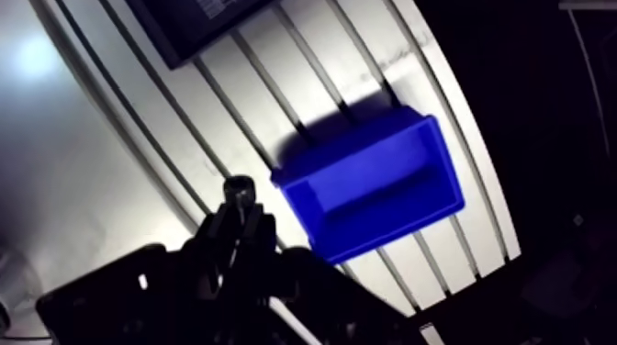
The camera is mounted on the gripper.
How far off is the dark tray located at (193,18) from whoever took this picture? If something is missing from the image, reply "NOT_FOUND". 32.0cm
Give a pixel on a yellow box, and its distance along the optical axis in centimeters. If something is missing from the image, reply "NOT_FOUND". NOT_FOUND
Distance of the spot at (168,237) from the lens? 41.6cm
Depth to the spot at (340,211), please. 40.4cm
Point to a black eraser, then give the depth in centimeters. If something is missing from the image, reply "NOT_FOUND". NOT_FOUND
